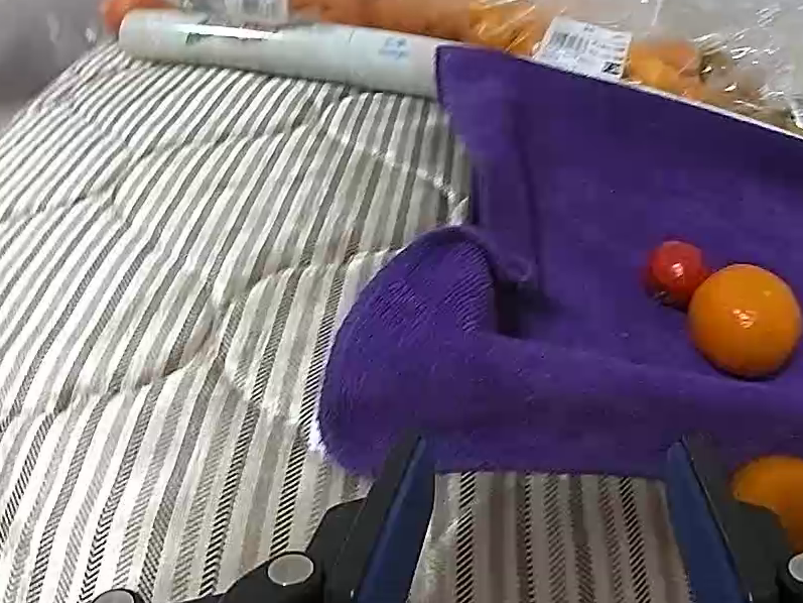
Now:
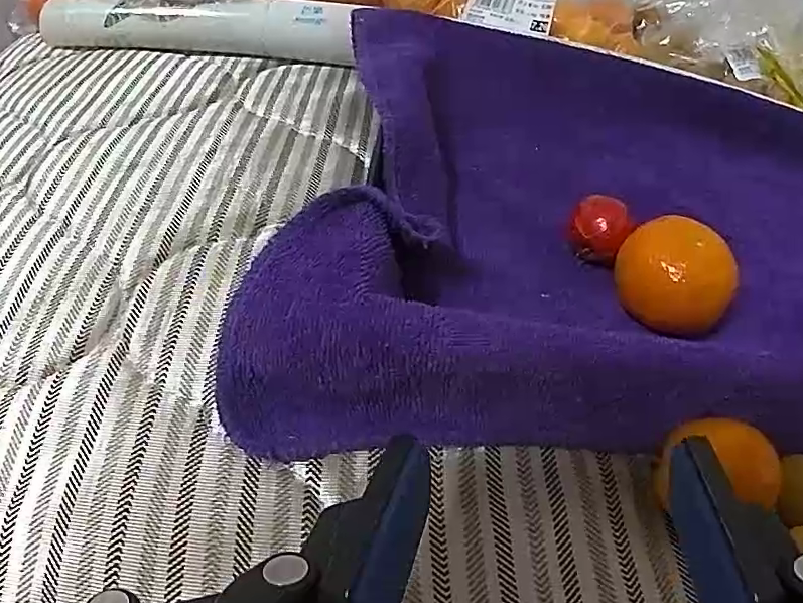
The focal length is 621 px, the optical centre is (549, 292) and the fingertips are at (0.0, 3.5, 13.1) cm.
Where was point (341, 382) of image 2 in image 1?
[446, 411]
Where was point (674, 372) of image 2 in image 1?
[743, 412]
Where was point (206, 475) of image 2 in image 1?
[304, 491]
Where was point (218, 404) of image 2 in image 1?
[320, 424]
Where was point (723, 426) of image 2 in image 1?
[786, 463]
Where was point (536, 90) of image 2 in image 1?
[615, 134]
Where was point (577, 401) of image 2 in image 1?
[655, 436]
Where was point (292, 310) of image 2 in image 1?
[401, 341]
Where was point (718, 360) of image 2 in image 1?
[783, 402]
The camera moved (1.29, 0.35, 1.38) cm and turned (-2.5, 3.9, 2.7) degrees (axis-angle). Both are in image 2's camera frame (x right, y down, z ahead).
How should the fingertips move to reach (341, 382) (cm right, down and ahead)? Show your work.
In image 1: (446, 411)
Lens distortion: too large to triangulate
Estimated depth: about 13.8 cm
Right of the camera: about -4.9 cm
Down from the camera: about 2.1 cm
Offset = (right, down, depth) - fingertips = (-4.9, 2.1, 13.8) - (0.0, 3.5, 13.1) = (-4.9, -1.4, 0.7) cm
Would the fingertips close on that exact spot? maybe
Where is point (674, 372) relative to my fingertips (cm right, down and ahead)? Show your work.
In image 1: (743, 412)
Lens distortion: too large to triangulate
Estimated depth: about 15.4 cm
Right of the camera = (x - centre x) * depth / focal length = (674 - 549) * 15.4 / 621 = 3.1 cm
Down from the camera = (y - centre y) * depth / focal length = (372 - 292) * 15.4 / 621 = 2.0 cm
Offset = (right, down, depth) - fingertips = (3.1, 2.0, 15.4) - (0.0, 3.5, 13.1) = (3.1, -1.5, 2.3) cm
Would the fingertips close on that exact spot? no
